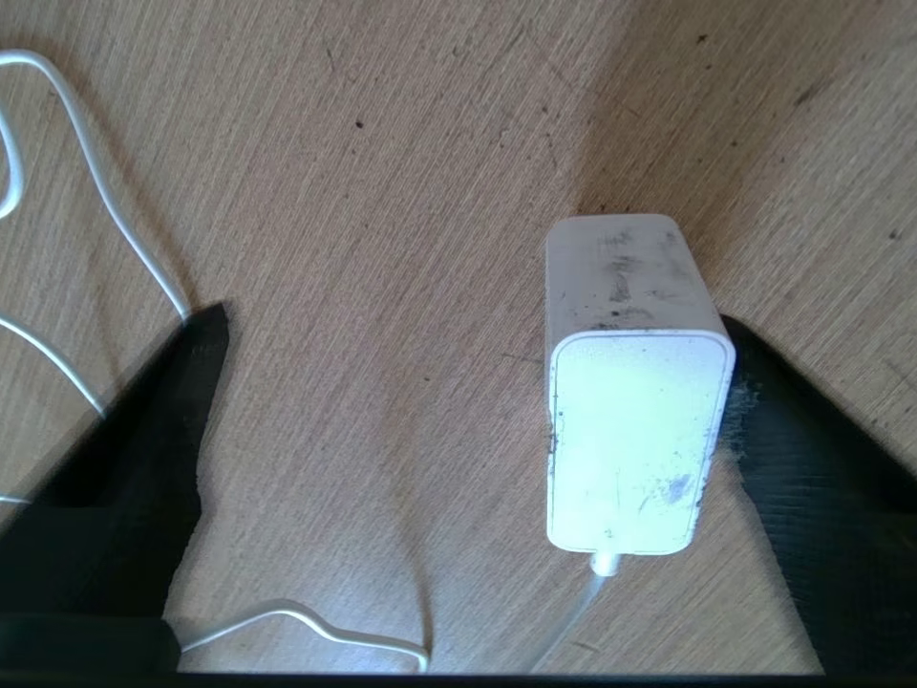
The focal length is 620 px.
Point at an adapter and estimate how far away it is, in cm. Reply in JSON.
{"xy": [639, 352], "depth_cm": 10.0}
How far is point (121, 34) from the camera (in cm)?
15.8
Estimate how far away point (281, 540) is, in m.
0.198
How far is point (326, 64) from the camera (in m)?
0.152
